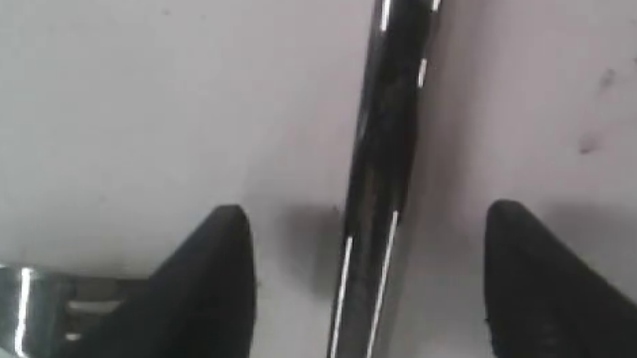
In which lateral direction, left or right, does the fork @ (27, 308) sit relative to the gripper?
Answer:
left
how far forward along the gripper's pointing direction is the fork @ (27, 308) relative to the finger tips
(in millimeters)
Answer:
~16 mm
